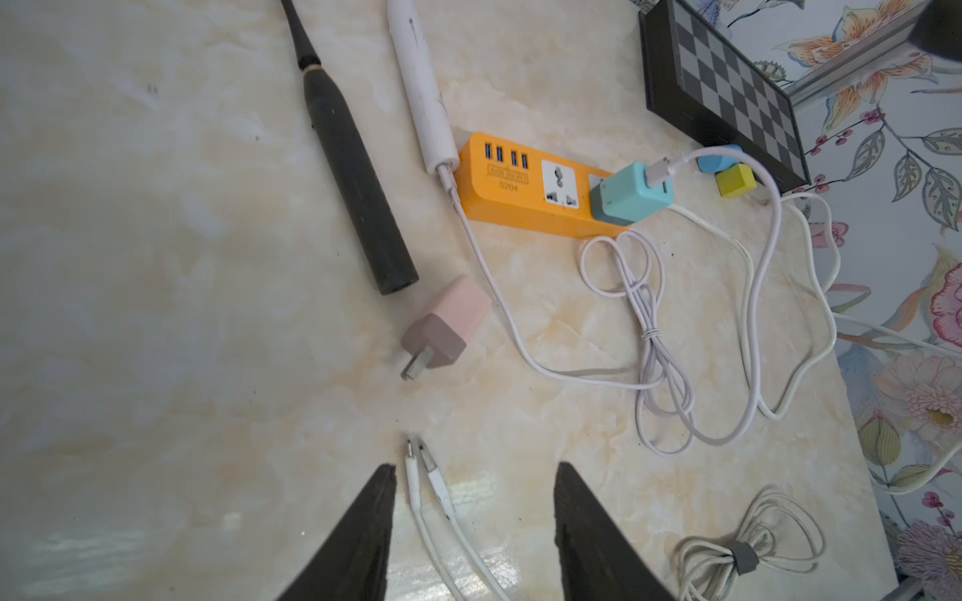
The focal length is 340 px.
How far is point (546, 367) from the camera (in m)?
0.254
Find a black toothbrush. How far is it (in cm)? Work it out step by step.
Location: (376, 226)
Opposite edges: (324, 151), (360, 137)
Apparent size = √((360 − 324)² + (151 − 137)²) = 39 px
Real size ≈ 2.2 cm
Distance = focal length × real size / apparent size = 340 × 2.2 / 39 = 19.2 cm
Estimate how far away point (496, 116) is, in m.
0.285
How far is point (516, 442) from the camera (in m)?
0.229
